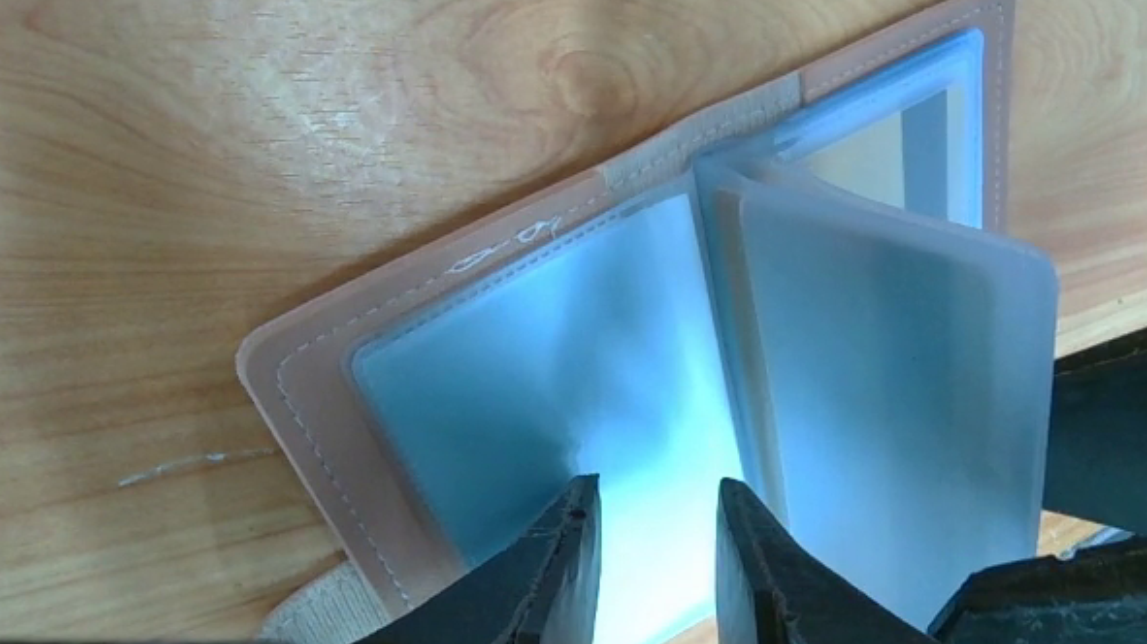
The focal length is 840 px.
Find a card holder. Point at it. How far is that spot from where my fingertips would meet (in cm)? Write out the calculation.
Where the fingertips would meet: pixel (653, 493), depth ~ 14.9 cm
Card holder: pixel (752, 309), depth ~ 14.3 cm
Forward = object depth - fingertip depth = 14.3 - 14.9 = -0.6 cm
Right of the fingertips ~ 1.7 cm
Down from the fingertips ~ -3.2 cm
Total distance = sqrt(forward**2 + right**2 + down**2) = sqrt((-0.6)**2 + 1.7**2 + (-3.2)**2) = 3.7 cm
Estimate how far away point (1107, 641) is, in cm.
9.7
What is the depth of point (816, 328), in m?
0.13
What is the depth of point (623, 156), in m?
0.13
